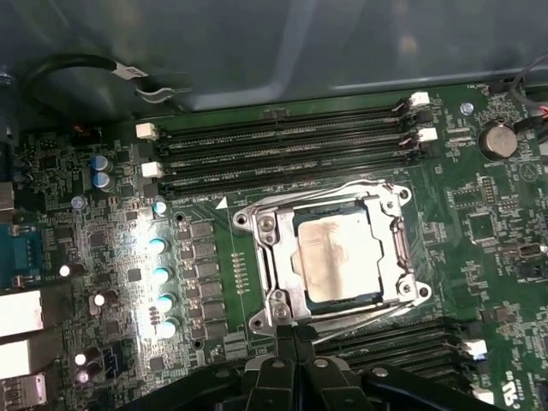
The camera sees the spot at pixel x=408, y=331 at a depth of 18.4 cm.
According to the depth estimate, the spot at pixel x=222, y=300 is 17.6 cm from the camera.
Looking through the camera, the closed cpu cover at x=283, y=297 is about 17.8 cm away.
